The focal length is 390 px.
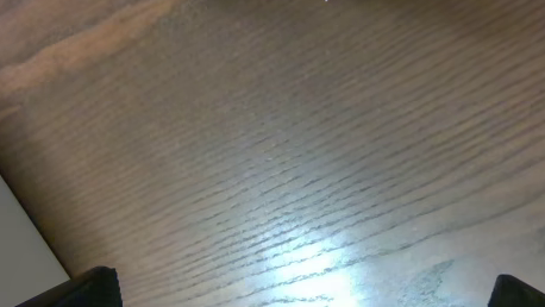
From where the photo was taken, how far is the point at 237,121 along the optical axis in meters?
0.210

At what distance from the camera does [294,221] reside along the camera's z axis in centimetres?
21.8

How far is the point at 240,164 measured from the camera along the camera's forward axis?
21.6cm

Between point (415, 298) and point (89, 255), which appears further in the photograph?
point (89, 255)

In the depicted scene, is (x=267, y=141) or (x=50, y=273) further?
(x=50, y=273)

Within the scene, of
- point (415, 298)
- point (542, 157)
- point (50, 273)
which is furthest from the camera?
point (50, 273)

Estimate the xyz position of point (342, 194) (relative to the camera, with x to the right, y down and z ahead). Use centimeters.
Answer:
(3.8, 2.3, 20.9)

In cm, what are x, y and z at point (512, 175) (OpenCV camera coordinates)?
(12.4, 1.1, 19.0)

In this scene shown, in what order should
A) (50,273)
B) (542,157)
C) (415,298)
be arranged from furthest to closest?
(50,273) > (415,298) > (542,157)

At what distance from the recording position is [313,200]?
0.699 feet

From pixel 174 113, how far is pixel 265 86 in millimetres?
53

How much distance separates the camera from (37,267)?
23.4 centimetres

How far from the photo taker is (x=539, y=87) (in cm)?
17.9

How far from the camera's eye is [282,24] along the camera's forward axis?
0.194 m

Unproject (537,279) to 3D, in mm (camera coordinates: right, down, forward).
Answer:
(146, 69, 200)

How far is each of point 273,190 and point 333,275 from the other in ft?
0.202

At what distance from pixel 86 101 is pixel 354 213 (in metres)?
0.162

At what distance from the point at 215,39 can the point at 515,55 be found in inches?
5.83

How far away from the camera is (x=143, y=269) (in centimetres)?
24.3

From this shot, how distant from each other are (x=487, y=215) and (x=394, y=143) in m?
0.064

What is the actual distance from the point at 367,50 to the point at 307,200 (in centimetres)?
8.5

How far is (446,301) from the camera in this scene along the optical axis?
0.698 feet

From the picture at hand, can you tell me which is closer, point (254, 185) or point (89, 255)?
point (254, 185)
